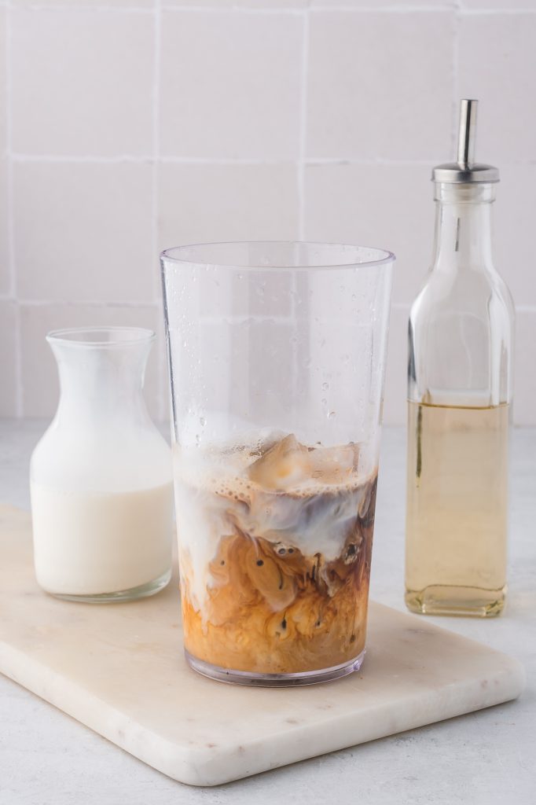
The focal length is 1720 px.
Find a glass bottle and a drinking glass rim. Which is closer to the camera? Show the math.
Glass bottle: pixel (458, 402), depth: about 83.3 cm
Drinking glass rim: pixel (245, 266), depth: about 70.2 cm
Compare the depths: 70.2 < 83.3
Answer: drinking glass rim
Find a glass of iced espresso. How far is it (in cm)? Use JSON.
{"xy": [274, 450], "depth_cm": 72.1}
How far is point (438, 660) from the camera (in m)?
0.751
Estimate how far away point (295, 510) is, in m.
0.712
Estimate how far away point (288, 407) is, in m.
0.716
